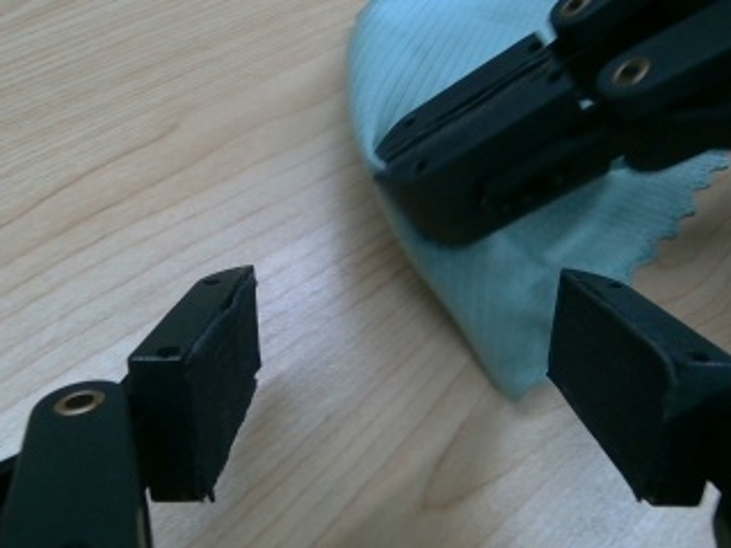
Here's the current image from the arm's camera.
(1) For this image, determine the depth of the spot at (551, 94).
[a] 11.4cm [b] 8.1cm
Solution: [b] 8.1cm
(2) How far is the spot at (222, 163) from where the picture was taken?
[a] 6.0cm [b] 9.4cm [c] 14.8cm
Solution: [c] 14.8cm
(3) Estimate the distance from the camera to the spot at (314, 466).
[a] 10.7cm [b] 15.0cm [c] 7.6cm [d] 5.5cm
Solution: [a] 10.7cm
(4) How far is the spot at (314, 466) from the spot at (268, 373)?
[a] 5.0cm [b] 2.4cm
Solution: [b] 2.4cm
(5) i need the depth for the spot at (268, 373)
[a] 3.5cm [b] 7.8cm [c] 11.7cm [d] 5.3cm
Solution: [c] 11.7cm
